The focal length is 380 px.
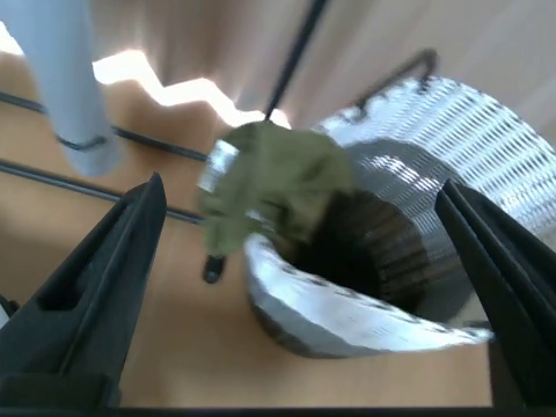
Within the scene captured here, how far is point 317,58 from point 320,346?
515mm

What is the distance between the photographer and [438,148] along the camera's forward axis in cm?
60.5

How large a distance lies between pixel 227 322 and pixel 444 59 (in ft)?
2.02

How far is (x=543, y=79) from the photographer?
0.70 metres

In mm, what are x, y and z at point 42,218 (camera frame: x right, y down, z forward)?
(-406, 17, 640)

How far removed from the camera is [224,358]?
66.1 centimetres

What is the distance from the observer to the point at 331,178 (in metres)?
0.39

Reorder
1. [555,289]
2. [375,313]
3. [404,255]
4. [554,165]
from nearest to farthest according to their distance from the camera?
[555,289] < [375,313] < [554,165] < [404,255]

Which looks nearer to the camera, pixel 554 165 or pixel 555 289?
pixel 555 289

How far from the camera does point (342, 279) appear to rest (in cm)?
80.7

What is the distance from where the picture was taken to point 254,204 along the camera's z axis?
350 mm

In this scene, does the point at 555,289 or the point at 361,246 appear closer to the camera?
the point at 555,289

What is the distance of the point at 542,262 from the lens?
0.10 m

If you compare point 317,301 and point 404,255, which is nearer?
point 317,301

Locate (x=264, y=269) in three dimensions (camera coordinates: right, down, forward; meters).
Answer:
(-0.013, 0.063, 0.389)

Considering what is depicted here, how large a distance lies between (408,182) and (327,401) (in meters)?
0.43

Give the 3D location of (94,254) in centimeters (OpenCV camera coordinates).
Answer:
(-5.2, 1.3, 10.5)

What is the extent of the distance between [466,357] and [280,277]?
672mm

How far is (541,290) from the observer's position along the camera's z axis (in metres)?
0.10

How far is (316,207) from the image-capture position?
1.255ft

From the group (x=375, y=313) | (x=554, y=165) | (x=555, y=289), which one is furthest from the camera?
(x=554, y=165)

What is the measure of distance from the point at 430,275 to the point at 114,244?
27.74 inches

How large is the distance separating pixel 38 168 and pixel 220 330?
0.44 m
